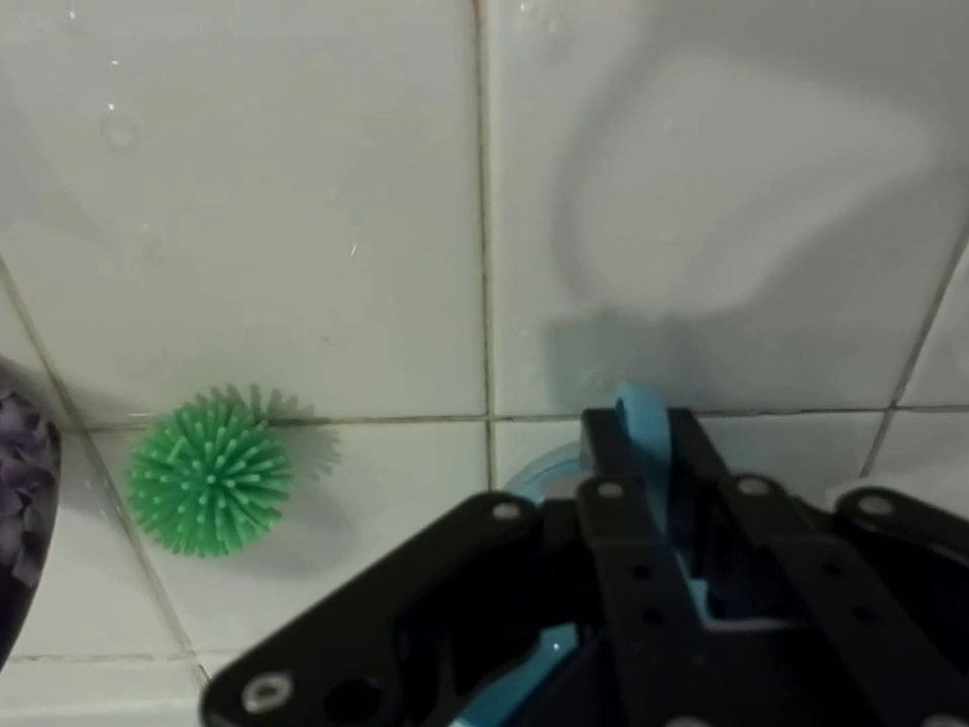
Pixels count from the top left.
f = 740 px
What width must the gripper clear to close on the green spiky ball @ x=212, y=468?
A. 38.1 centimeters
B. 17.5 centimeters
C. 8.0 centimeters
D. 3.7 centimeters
D
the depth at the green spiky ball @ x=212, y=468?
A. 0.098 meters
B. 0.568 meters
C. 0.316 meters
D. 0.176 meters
D
